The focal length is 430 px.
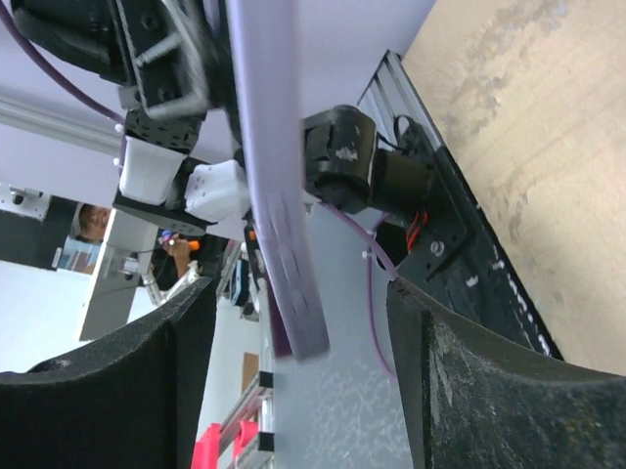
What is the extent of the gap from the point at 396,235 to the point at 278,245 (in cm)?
40.2

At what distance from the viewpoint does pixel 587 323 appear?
26.4cm

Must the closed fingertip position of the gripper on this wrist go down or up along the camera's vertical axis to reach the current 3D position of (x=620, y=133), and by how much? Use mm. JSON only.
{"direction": "up", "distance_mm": 83}

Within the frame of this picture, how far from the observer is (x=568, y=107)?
0.319 meters

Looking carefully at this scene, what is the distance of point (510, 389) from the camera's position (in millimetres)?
61

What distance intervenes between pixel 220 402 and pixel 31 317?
1.227 m

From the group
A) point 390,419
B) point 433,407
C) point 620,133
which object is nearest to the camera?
point 433,407

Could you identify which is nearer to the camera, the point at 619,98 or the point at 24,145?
the point at 619,98

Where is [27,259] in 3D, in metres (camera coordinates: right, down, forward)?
(-0.722, 0.063, 1.053)

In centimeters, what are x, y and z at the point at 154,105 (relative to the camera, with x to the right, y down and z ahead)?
(-7.1, -5.8, 18.9)

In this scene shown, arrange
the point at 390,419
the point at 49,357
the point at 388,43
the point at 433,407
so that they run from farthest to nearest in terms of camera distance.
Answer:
the point at 49,357, the point at 388,43, the point at 390,419, the point at 433,407

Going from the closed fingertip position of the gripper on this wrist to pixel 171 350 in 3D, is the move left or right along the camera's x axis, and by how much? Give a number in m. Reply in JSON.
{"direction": "left", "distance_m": 0.028}

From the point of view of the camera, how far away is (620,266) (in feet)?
0.833

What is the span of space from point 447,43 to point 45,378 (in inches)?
21.38

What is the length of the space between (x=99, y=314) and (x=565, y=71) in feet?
3.997

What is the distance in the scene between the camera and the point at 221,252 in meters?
1.756

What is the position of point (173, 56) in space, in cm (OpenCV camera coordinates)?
(-6.1, -7.8, 18.4)

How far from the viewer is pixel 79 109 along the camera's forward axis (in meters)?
0.671

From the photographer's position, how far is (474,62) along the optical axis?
0.443 m

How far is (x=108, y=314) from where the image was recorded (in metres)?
1.212

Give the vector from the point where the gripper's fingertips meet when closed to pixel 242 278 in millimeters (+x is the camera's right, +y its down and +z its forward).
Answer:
(-214, 119, 1147)

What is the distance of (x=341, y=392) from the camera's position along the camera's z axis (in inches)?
20.69

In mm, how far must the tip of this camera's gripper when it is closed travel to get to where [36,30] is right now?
229

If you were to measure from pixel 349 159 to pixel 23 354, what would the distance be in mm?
2638

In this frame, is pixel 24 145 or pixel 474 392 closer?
pixel 474 392

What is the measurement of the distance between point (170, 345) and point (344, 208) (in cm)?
33.8

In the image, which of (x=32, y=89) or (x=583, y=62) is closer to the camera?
(x=583, y=62)
